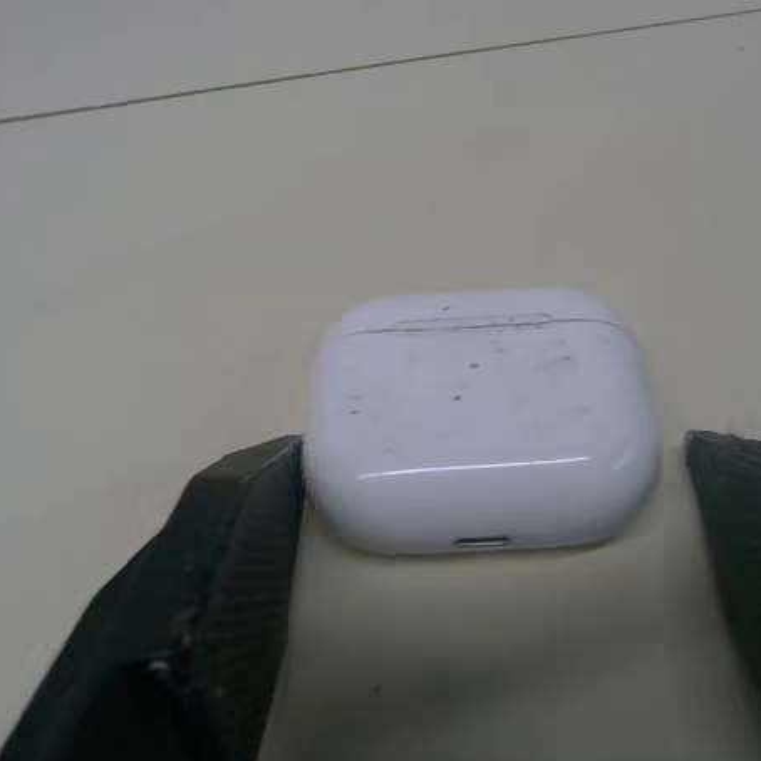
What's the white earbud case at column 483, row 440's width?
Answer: 5.0 centimeters
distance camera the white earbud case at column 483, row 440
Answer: 9.0 centimeters
